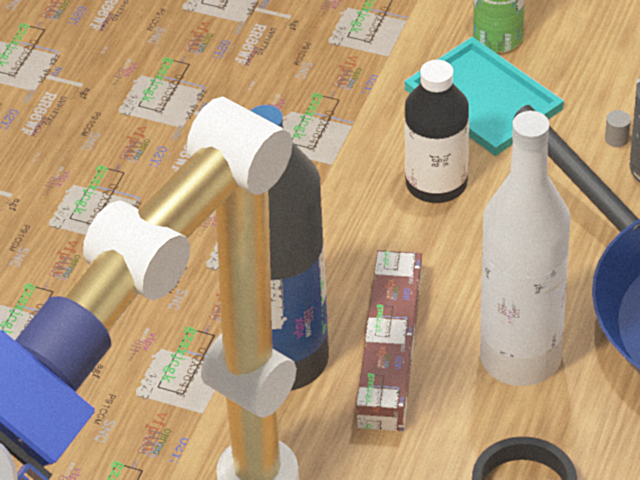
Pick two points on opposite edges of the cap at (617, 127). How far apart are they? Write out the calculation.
Actual size ≈ 3.6 cm
Opposite edges: (616, 146), (619, 110)
Apparent size = √((619 - 616)² + (146 - 110)²) = 36 px
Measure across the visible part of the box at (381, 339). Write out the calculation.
Actual size ≈ 4.5 cm
Opposite edges: (365, 337), (413, 343)
Apparent size = √((413 - 365)² + (343 - 337)²) = 48 px
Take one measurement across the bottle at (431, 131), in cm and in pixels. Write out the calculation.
Actual size ≈ 6.1 cm
Opposite edges: (405, 131), (468, 131)
Apparent size = 468 - 405 = 63 px
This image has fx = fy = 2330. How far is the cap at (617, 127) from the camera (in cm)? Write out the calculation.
Depth = focal length · actual size / apparent size = 2330 · 3.6 / 36 = 233.0 cm
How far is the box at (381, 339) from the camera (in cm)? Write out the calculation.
Depth = focal length · actual size / apparent size = 2330 · 4.5 / 48 = 218.4 cm
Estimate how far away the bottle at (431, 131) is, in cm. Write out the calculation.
Depth = focal length · actual size / apparent size = 2330 · 6.1 / 63 = 225.6 cm
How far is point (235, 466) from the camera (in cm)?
203.0
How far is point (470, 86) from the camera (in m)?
2.409
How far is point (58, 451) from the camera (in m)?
1.665
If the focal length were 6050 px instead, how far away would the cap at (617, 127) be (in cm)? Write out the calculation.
Depth = focal length · actual size / apparent size = 6050 · 3.6 / 36 = 605.0 cm
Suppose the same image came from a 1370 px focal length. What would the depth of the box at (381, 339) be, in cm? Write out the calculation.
Depth = focal length · actual size / apparent size = 1370 · 4.5 / 48 = 128.4 cm
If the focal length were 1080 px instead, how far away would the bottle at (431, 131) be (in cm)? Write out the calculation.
Depth = focal length · actual size / apparent size = 1080 · 6.1 / 63 = 104.6 cm
